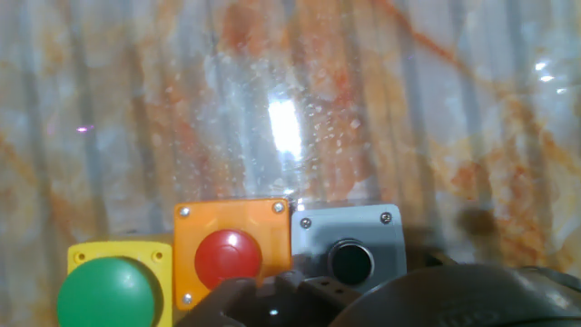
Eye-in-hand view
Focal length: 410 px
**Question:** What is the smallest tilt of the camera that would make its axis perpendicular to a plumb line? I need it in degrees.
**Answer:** ~88°

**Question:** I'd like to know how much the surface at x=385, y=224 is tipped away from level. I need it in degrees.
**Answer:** ~5°

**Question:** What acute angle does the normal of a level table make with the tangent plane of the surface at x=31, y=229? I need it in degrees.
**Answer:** ~90°

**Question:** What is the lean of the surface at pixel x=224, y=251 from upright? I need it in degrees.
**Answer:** ~79°

